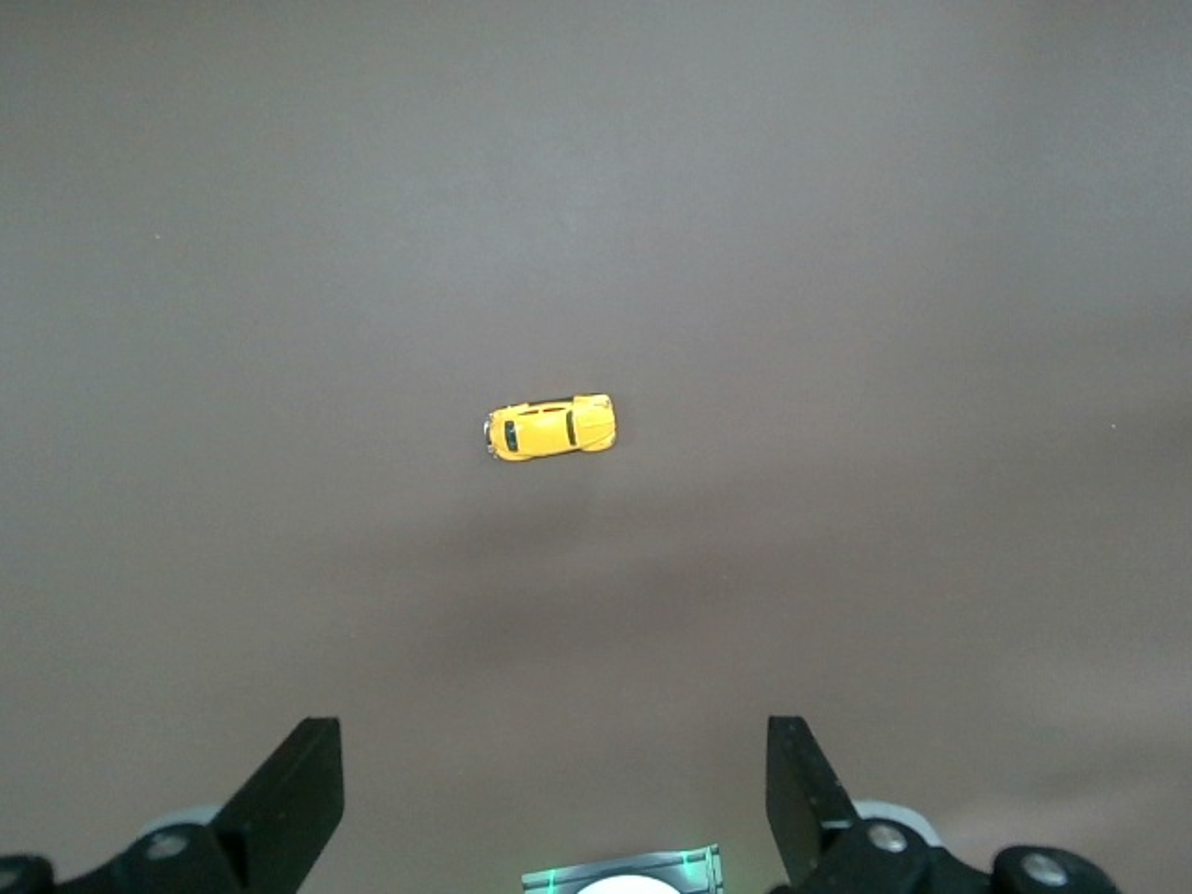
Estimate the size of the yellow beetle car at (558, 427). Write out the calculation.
Physical size ≈ 10.7 cm
Opposite edges: (487, 436), (615, 420)
Size in the image = √((615 − 487)² + (436 − 420)²) = 129 px
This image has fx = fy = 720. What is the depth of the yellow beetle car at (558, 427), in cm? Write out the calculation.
Distance = focal length × physical size / size in the image = 720 × 10.7 / 129 = 59.7 cm
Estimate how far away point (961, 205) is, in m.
0.612
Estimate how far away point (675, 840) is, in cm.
70.2
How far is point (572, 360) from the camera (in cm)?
61.9
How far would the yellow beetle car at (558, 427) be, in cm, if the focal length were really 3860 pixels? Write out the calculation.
Distance = focal length × physical size / size in the image = 3860 × 10.7 / 129 = 320.2 cm
